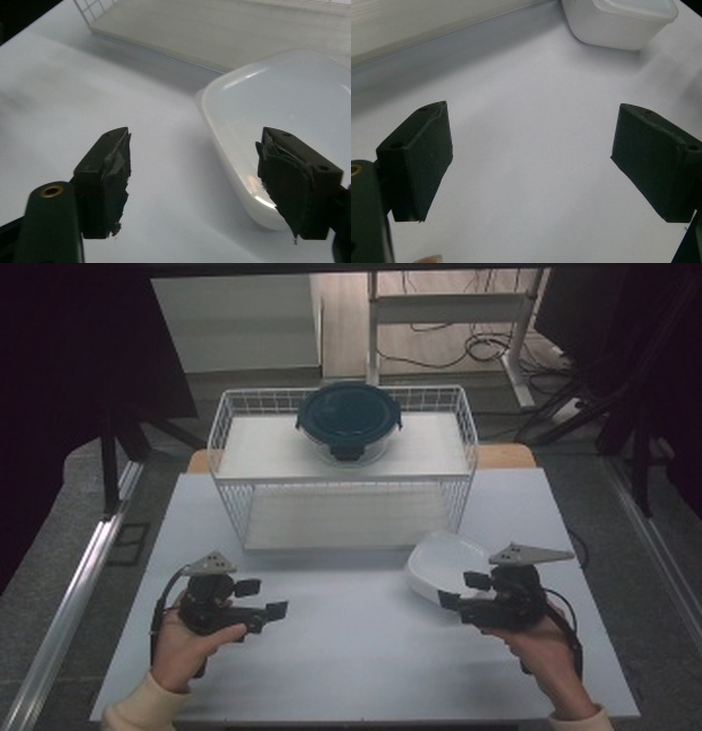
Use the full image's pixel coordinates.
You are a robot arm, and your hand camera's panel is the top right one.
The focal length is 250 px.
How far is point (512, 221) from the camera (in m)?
0.188
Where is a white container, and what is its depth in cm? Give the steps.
Position in the image: (618, 13)
Endpoints: (567, 18), (674, 18)
Size in the image = 674 − 567 = 107 px
True size ≈ 12.6 cm
Distance = focal length × true size / size in the image = 250 × 12.6 / 107 = 29.4 cm
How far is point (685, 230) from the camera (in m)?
0.230
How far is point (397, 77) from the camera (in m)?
0.218
